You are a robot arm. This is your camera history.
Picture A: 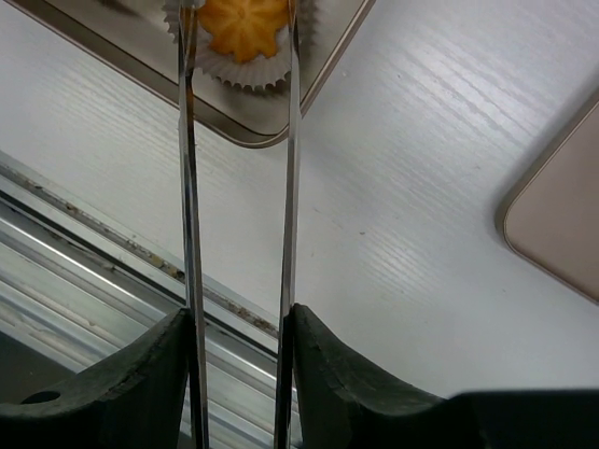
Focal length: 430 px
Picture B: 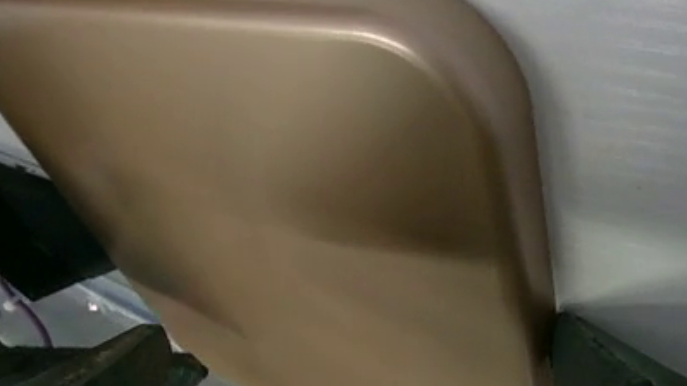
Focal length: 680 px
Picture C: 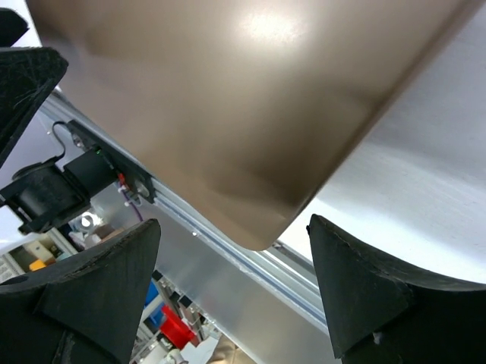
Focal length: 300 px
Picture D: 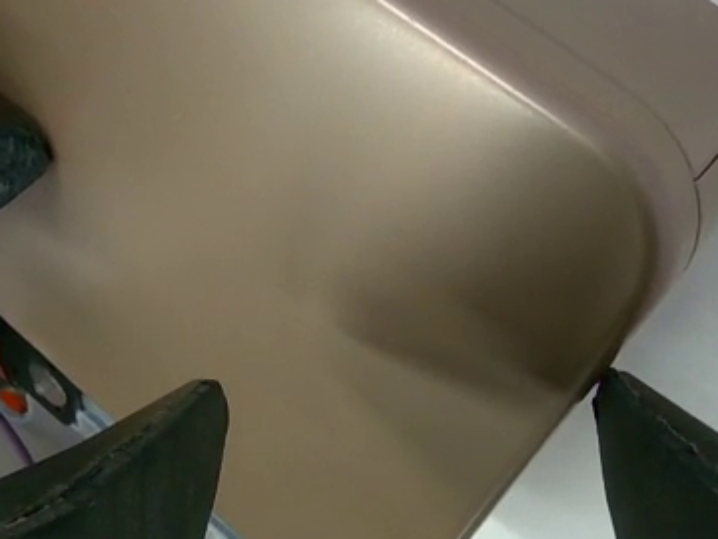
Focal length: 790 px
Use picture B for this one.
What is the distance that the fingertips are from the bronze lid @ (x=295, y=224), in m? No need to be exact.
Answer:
roughly 0.03 meters
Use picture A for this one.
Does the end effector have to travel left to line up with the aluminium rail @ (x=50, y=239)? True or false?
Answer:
true
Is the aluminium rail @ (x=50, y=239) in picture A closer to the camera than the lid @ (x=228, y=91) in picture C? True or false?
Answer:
false
